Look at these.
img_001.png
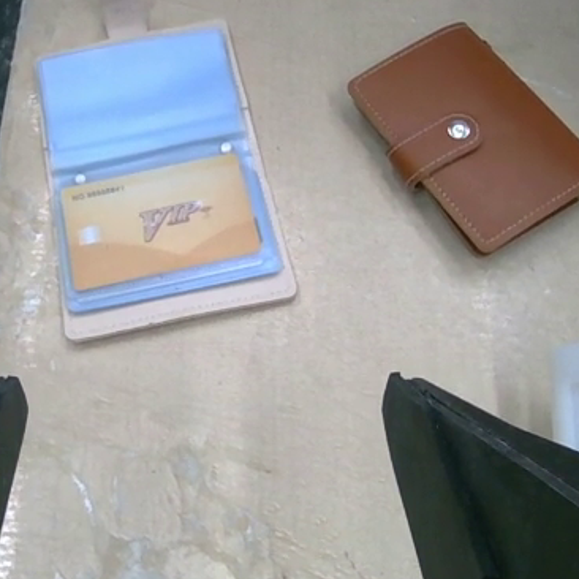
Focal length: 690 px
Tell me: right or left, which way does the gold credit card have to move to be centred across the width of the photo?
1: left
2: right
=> 2
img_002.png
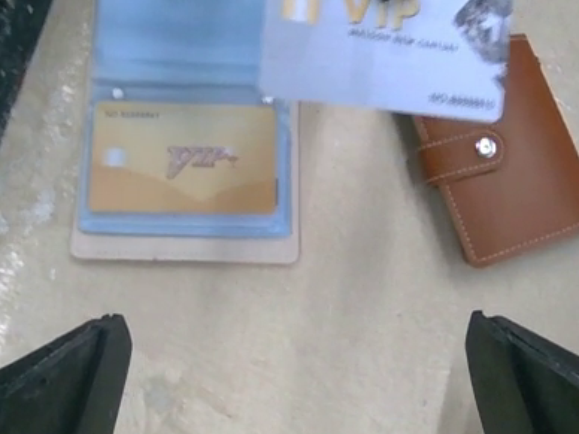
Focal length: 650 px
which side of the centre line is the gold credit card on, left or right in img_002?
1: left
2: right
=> 1
